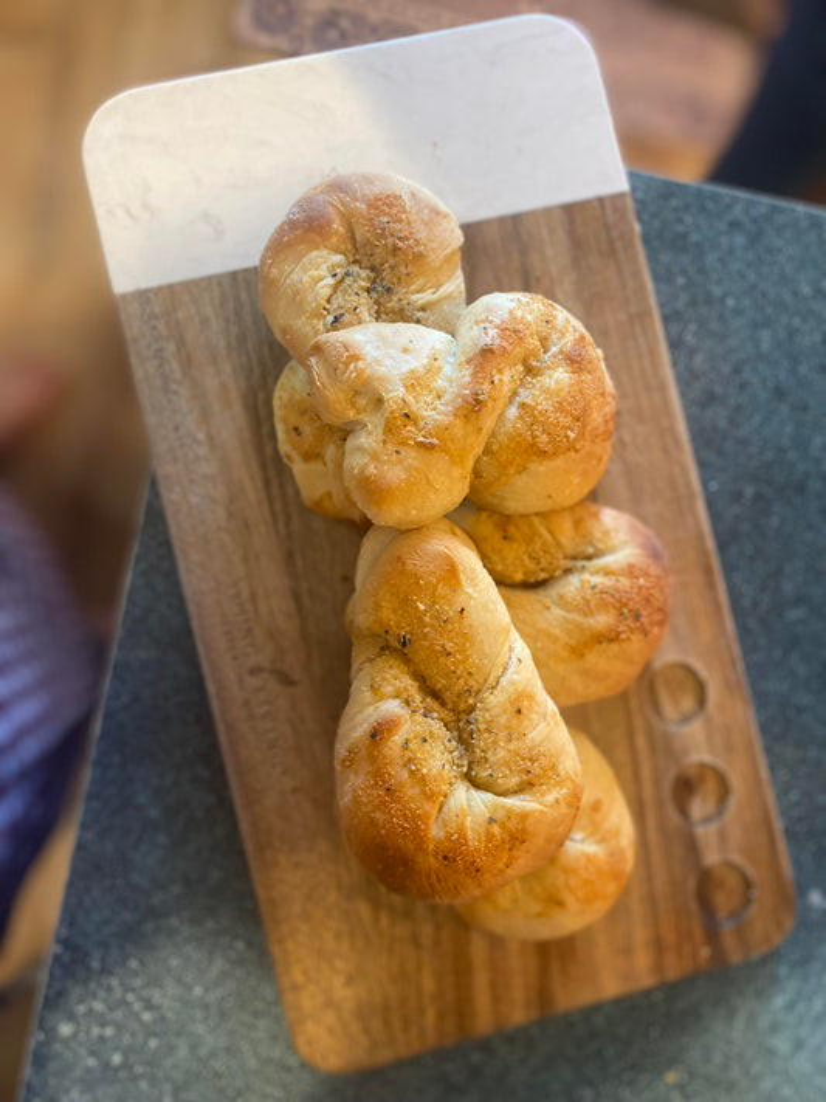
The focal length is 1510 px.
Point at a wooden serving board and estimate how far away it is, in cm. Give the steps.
Position in the image: (304, 585)
Endpoints: (296, 65), (544, 1011)
Apparent size = sqrt((544 - 296)**2 + (1011 - 65)**2) = 978 px
Physical size ~ 37.6 cm
Distance = focal length * physical size / apparent size = 1510 * 37.6 / 978 = 58.1 cm
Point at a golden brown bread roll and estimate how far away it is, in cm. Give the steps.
Position in the image: (447, 726)
Endpoints: (413, 533), (474, 893)
Apparent size = sqrt((474 - 413)**2 + (893 - 533)**2) = 365 px
Physical size ~ 12.2 cm
Distance = focal length * physical size / apparent size = 1510 * 12.2 / 365 = 50.5 cm
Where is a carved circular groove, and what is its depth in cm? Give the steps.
Position in the image: (726, 893)
Endpoints: (724, 860), (726, 926)
Apparent size = sqrt((726 - 724)**2 + (926 - 860)**2) = 66 px
Physical size ~ 2.6 cm
Distance = focal length * physical size / apparent size = 1510 * 2.6 / 66 = 59.5 cm
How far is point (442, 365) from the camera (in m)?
0.499
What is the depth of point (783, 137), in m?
0.711
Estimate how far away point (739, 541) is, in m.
0.634
